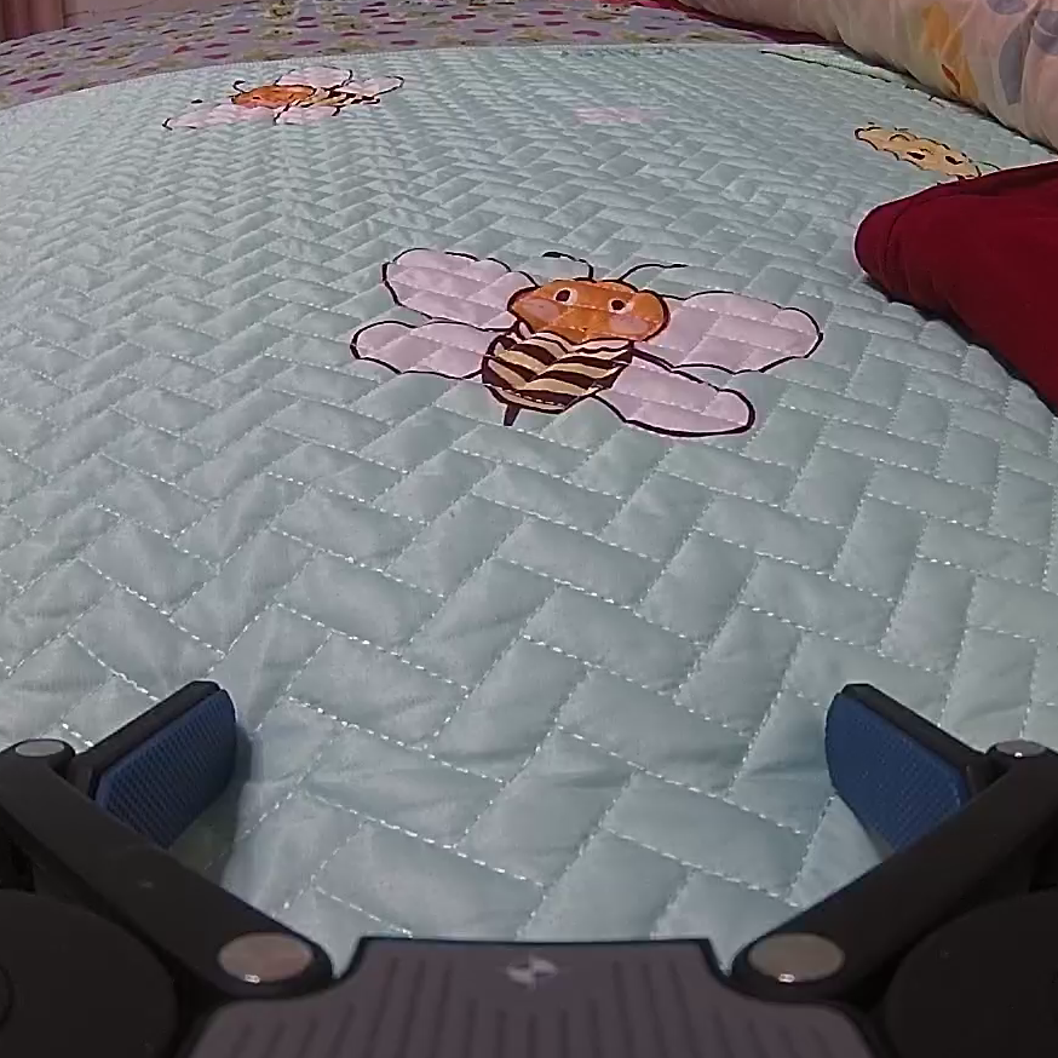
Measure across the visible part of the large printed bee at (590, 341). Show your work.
Actual size ≈ 13.0 cm
Edge pixels: (363, 327), (806, 356)
Size in pixels = sqrt((806 - 363)^2 + (356 - 327)^2) = 444 px
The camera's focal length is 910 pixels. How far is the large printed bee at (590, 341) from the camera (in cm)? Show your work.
Distance from the camera = focal length * actual size / size in pixels = 910 * 13.0 / 444 = 26.6 cm
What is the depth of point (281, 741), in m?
0.137
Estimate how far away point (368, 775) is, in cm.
13.2
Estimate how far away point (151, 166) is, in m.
0.426
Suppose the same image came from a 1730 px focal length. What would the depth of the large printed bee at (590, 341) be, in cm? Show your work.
Distance from the camera = focal length * actual size / size in pixels = 1730 * 13.0 / 444 = 50.7 cm
